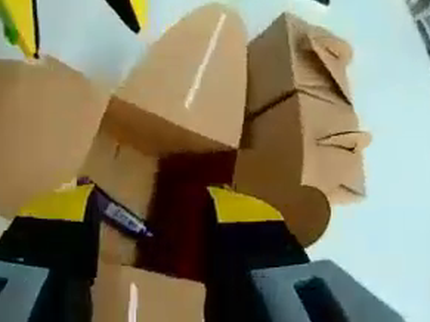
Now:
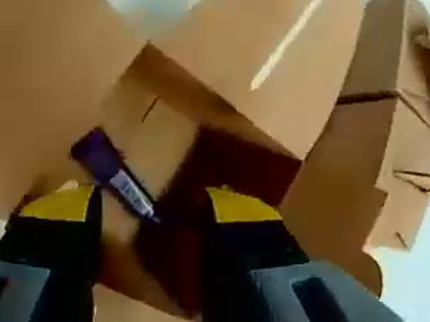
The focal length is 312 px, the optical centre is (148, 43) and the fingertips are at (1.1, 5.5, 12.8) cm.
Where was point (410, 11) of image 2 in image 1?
[293, 29]
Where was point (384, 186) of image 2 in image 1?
[312, 154]
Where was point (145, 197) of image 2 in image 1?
[135, 218]
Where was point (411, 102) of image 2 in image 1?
[312, 92]
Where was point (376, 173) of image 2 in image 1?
[301, 148]
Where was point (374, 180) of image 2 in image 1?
[302, 153]
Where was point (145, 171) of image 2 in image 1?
[128, 199]
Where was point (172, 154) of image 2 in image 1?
[143, 182]
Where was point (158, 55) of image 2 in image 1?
[120, 103]
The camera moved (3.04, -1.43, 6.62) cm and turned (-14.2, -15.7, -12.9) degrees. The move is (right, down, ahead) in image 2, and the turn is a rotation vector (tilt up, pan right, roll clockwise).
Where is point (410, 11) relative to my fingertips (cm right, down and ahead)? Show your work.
Same point in image 1: (293, 29)
Lens distortion: too large to triangulate
Depth by eye ≈ 17.9 cm
Right of the camera ≈ 20.4 cm
Down from the camera ≈ -2.5 cm
From the fingertips = (right, down, depth) - fingertips = (20.4, -2.5, 17.9) - (1.1, 5.5, 12.8) = (19.3, -8.0, 5.1) cm
Would closing now pinch that exact spot? no
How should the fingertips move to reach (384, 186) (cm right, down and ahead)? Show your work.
Same point in image 1: (312, 154)
Lens distortion: too large to triangulate
Depth by eye ≈ 14.0 cm
Right of the camera ≈ 15.0 cm
Down from the camera ≈ 9.2 cm
From the fingertips = (right, down, depth) - fingertips = (15.0, 9.2, 14.0) - (1.1, 5.5, 12.8) = (13.9, 3.7, 1.2) cm
Would closing now pinch that exact spot? no
